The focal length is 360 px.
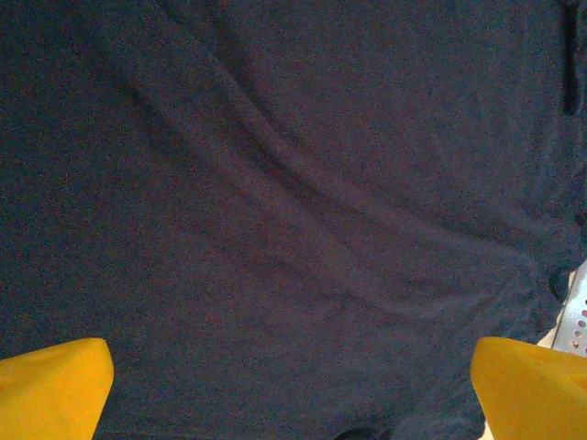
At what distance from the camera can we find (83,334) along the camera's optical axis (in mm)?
168

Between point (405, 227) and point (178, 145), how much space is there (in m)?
0.172

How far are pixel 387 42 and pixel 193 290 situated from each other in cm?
17.9

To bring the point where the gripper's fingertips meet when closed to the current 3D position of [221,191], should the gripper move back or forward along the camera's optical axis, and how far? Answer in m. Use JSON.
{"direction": "forward", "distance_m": 0.091}

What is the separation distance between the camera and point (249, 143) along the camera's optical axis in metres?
0.184

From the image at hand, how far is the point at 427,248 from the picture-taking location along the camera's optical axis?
11.12 inches

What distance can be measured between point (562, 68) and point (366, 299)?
26.5 cm

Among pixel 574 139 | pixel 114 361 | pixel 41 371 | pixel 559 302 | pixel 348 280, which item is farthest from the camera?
pixel 559 302

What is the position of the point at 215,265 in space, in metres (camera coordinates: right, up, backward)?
(-0.039, -0.024, -0.194)

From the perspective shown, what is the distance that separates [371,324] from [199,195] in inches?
6.70

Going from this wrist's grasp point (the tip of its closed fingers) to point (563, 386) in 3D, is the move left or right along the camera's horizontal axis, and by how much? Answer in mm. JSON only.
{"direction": "right", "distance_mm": 50}

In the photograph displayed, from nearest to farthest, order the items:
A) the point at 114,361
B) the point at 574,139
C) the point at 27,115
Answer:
the point at 27,115
the point at 114,361
the point at 574,139

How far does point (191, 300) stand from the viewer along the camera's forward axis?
0.192 m

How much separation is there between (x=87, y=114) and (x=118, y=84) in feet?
0.058

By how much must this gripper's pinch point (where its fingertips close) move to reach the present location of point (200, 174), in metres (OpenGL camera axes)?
(-0.044, 0.058, -0.083)

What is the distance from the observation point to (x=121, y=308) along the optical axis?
0.174 m

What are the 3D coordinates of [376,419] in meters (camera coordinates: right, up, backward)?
(0.077, -0.172, -0.310)

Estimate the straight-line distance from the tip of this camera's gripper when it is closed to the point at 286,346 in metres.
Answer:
0.150

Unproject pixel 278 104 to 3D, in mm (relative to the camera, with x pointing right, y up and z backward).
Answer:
(-5, 61, -186)

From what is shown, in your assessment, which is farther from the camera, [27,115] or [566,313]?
[566,313]

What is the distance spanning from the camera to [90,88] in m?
0.144

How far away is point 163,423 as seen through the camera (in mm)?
205

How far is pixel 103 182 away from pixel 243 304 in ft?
0.331

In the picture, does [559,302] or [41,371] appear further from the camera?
[559,302]

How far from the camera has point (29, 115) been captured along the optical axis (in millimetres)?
136

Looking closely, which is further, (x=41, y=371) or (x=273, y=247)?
(x=273, y=247)

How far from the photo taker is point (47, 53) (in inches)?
5.27
